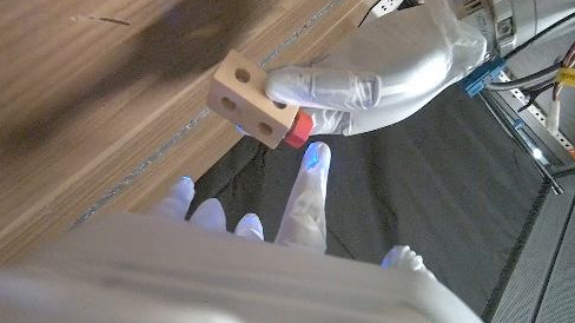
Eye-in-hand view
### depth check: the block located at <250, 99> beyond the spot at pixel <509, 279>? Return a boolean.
False

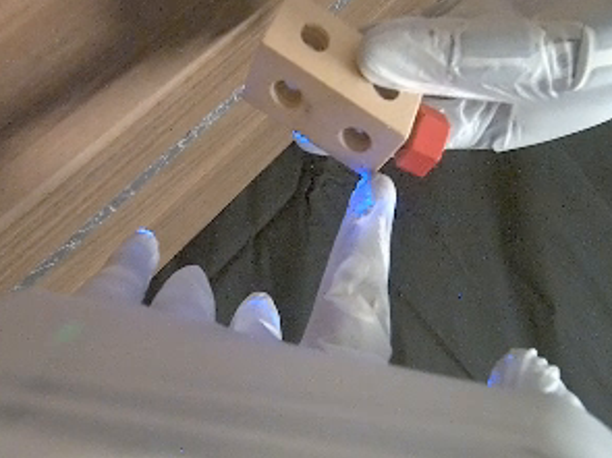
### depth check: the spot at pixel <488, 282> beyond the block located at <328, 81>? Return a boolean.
True

